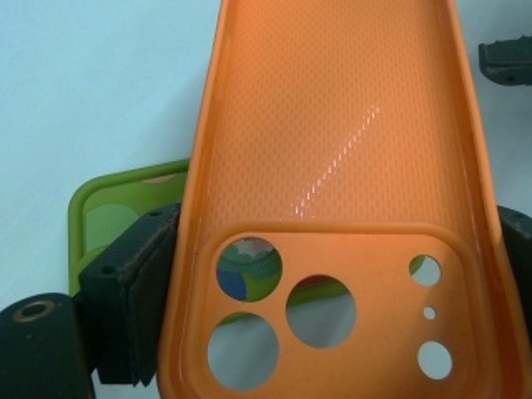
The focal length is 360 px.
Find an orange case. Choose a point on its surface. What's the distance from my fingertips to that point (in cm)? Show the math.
Where the fingertips would meet: at (330, 220), depth ≈ 11.2 cm
Orange case: at (339, 163), depth ≈ 8.9 cm
Forward = object depth − fingertip depth = 8.9 − 11.2 = -2.3 cm
Right of the fingertips ≈ 0.0 cm
Down from the fingertips ≈ -1.5 cm
Total distance = √(forward² + right² + down²) = √((-2.3)² + 0.0² + (-1.5)²) = 2.7 cm
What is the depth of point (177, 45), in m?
0.206
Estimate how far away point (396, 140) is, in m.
0.091
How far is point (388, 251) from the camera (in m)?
0.079
